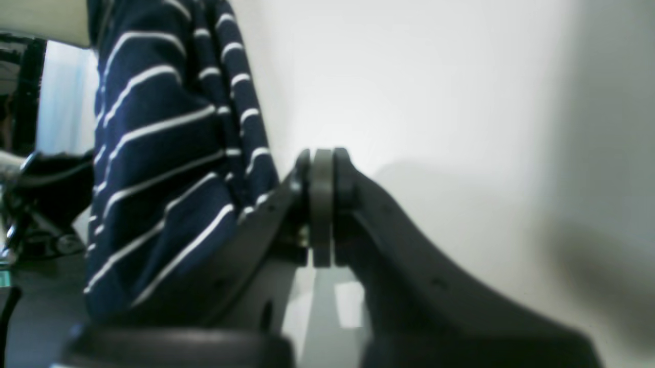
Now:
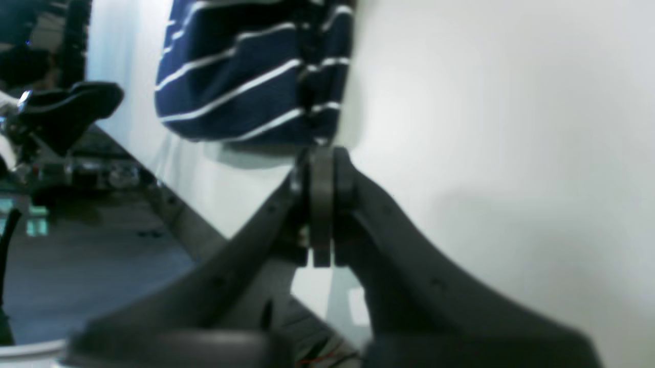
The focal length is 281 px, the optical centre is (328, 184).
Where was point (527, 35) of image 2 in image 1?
hidden
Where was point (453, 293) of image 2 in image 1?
on the gripper
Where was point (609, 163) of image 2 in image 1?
out of view
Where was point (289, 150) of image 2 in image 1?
hidden
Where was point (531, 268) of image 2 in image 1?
out of view
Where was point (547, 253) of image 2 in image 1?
out of view
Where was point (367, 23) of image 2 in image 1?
hidden
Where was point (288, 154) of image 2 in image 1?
hidden
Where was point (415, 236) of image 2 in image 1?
on the gripper
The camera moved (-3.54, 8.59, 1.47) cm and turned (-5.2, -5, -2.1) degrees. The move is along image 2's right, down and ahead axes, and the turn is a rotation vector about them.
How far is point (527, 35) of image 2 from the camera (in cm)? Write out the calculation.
Same point in image 1: hidden, so can't triangulate
Estimated depth ≈ 11.1 cm
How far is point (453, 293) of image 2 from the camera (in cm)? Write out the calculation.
Same point in image 1: it moves with the camera, so can't triangulate
Estimated depth ≈ 5.5 cm
